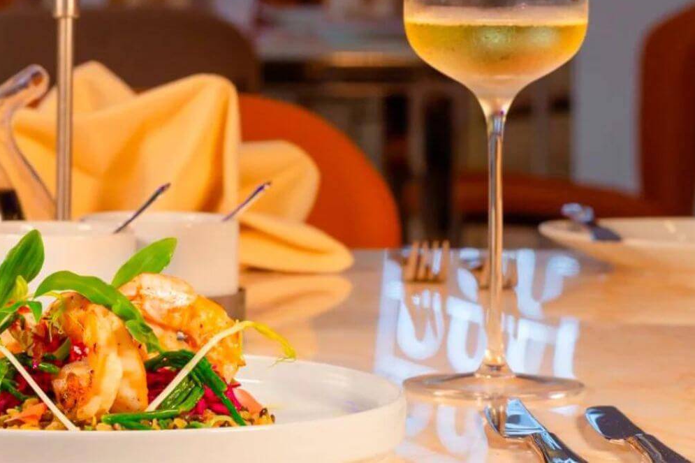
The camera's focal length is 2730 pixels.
The estimated distance from pixel column 63, row 373 to the grilled shrimp at column 99, row 363 is 2.0 cm.
The distance of the folded cream napkin at column 181, row 159 from the green leaf garnish at column 9, row 288 is about 77.5 cm.
Between the green leaf garnish at column 9, row 288 and the folded cream napkin, the one closer to the camera is the green leaf garnish.
Relative to the camera, the grilled shrimp at column 99, row 363 sits at a depth of 109.5 cm.
Pixel column 176, row 355 has a depth from the camera of 112.7 cm.
Of pixel column 151, row 327 and pixel column 44, row 188, the one in front from the camera's view is pixel column 151, row 327.
